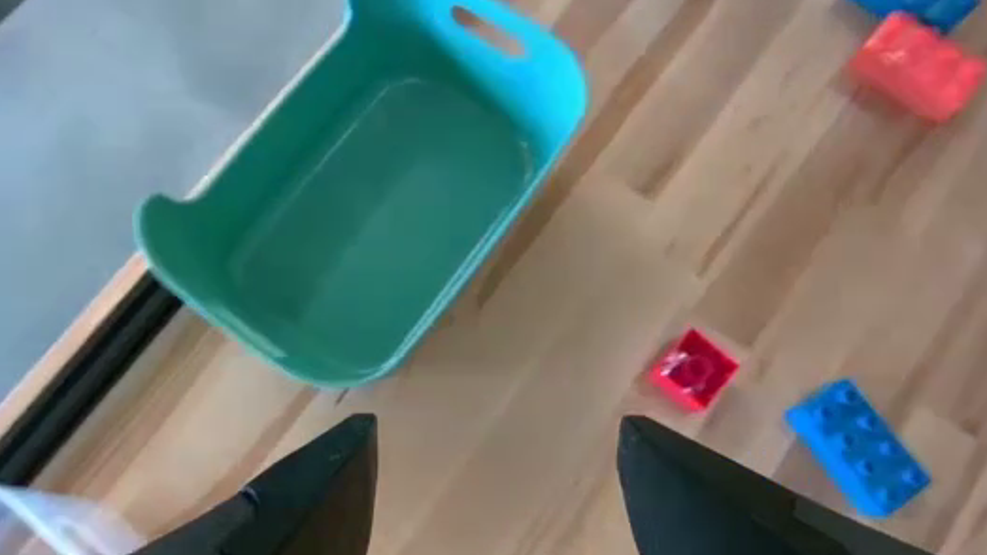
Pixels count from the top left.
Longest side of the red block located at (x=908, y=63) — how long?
around 6.4 centimeters

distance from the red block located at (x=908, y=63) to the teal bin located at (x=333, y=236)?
around 34.7 centimeters

